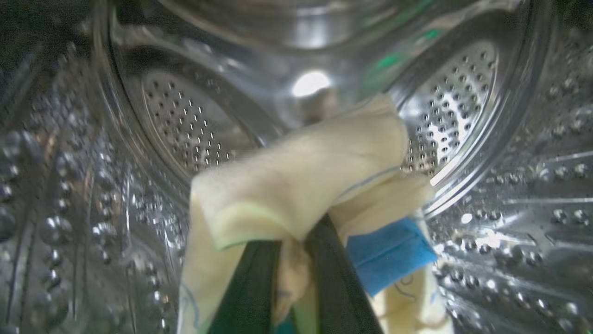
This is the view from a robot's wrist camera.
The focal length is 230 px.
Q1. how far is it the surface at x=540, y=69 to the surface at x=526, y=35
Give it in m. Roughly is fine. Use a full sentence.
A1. The vector from the surface at x=540, y=69 to the surface at x=526, y=35 has a length of 0.04 metres.

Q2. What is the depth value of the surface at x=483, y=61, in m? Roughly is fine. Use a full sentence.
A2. The camera is separated from the surface at x=483, y=61 by 0.23 metres.

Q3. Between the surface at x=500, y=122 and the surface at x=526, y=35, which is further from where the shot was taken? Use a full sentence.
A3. Between the surface at x=526, y=35 and the surface at x=500, y=122, the object deeper in the scene is the surface at x=500, y=122.

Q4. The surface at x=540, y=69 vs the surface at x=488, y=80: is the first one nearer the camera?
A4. Yes

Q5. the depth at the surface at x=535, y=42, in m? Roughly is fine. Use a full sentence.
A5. The distance between the lens and the surface at x=535, y=42 is 0.20 metres.

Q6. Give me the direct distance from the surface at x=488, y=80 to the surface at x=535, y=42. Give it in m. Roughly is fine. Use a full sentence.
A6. Between the surface at x=488, y=80 and the surface at x=535, y=42, the distance is 0.05 metres.

